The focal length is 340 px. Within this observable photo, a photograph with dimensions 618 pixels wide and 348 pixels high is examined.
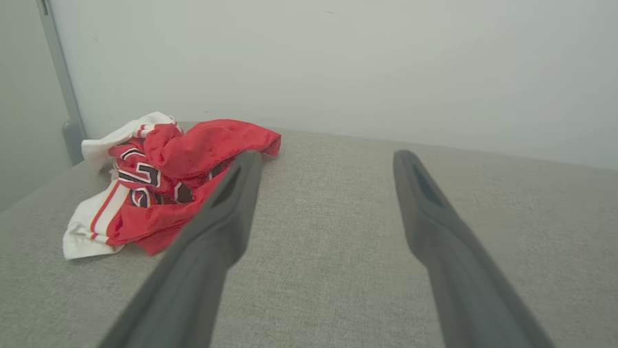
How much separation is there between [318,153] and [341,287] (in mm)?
214

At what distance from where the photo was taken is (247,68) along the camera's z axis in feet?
2.270

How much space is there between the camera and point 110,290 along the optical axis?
27.2 cm

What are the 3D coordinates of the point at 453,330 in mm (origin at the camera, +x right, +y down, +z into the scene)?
(27, 29, 63)

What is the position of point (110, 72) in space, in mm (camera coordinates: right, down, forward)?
(-454, -232, 773)

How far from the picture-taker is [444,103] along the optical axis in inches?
24.94

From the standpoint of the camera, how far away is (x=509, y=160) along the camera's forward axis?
1.455 ft

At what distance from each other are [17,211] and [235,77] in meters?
0.441

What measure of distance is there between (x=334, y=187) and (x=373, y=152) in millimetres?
105

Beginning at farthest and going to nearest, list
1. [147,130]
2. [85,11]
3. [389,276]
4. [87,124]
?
[87,124]
[85,11]
[147,130]
[389,276]

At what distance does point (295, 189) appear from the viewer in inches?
14.66

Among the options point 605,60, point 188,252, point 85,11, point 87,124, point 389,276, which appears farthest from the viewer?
point 87,124

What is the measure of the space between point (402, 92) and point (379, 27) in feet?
0.438

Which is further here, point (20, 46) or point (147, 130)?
point (20, 46)

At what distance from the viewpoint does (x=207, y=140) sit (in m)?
0.331

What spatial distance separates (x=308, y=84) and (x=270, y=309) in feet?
1.672

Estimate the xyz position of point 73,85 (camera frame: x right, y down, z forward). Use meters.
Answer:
(-0.562, -0.212, 0.815)

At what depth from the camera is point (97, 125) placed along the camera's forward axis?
0.864m

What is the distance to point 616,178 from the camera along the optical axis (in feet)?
1.318

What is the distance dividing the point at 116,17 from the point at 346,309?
0.753m

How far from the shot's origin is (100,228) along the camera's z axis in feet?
0.955

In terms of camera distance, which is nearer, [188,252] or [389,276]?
[188,252]

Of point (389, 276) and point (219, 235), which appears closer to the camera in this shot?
point (219, 235)
